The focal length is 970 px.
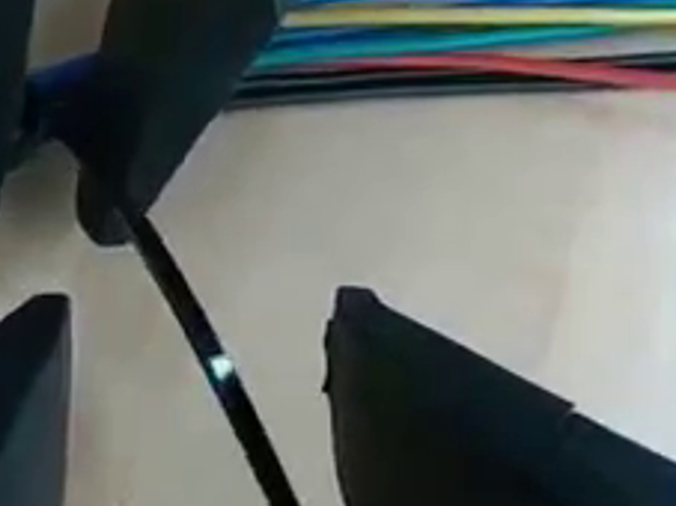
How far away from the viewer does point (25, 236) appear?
0.129 m

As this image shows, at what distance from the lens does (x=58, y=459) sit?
0.089m

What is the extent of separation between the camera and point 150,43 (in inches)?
4.35

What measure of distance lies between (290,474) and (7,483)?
6.6cm

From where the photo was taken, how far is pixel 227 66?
0.110 m

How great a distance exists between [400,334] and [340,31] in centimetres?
6.7

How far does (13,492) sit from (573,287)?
9.3 centimetres

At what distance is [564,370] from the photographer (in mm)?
140

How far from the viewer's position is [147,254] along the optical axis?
0.420ft

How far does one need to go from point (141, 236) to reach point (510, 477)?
68 millimetres

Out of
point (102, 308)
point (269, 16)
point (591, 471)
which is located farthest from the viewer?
point (102, 308)

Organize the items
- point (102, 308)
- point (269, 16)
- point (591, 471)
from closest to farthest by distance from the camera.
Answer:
point (591, 471), point (269, 16), point (102, 308)

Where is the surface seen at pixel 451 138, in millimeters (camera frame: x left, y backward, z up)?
(-16, -146, 17)

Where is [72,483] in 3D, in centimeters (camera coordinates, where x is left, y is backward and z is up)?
(3.4, -12.3, -3.0)

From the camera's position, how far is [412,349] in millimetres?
92

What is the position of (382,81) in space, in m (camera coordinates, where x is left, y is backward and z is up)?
(-0.006, -0.148, 0.026)

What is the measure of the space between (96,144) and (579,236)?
0.229 ft

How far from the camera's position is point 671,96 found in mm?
159

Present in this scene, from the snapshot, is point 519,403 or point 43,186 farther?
point 43,186

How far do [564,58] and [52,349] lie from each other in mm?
100

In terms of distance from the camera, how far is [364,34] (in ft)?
0.490

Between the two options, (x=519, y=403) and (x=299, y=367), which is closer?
(x=519, y=403)
